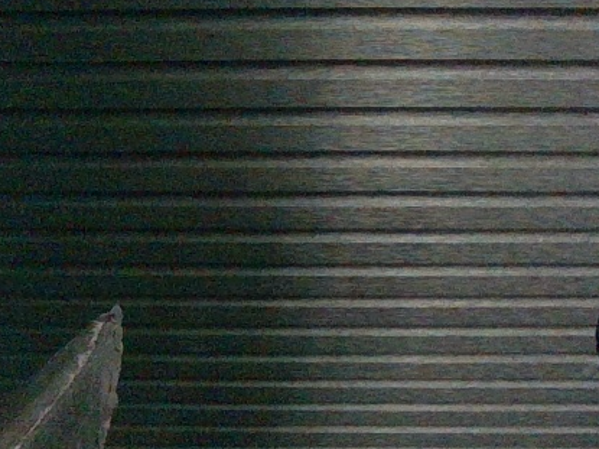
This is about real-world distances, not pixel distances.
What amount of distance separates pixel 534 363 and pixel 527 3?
0.219 metres

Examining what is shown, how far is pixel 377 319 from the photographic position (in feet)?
1.114

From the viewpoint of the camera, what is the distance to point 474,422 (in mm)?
389

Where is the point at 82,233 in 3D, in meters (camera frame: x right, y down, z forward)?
(-0.114, 0.004, 0.306)

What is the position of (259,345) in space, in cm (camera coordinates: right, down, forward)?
(-2.4, 7.3, 35.2)

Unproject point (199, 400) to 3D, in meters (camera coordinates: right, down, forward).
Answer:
(-0.064, 0.114, 0.380)

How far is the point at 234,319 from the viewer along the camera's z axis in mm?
340

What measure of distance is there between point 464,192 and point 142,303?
0.618ft

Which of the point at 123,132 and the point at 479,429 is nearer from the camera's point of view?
the point at 123,132

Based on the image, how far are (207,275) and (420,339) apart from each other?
5.22 inches

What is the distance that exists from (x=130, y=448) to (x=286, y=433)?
11.3 cm

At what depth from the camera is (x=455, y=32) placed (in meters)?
0.245

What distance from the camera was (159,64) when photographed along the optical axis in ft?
0.847

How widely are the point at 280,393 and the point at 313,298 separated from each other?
0.266 feet

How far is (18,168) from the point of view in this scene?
0.286m

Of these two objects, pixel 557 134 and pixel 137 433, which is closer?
pixel 557 134

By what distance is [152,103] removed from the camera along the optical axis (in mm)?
265

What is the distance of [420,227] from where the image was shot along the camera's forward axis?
0.303 m

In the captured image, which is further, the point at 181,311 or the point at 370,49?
the point at 181,311

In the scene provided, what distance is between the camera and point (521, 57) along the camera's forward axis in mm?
250

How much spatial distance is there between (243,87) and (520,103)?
127mm
